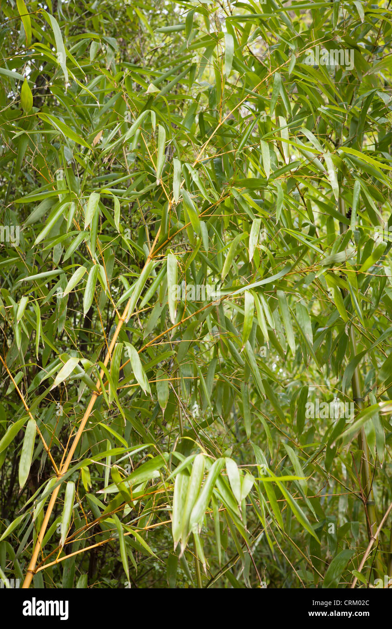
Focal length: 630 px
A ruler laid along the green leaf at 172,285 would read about 121 mm.
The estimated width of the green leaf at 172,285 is 16 mm.
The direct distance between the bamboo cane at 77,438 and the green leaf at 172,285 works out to 317 mm.
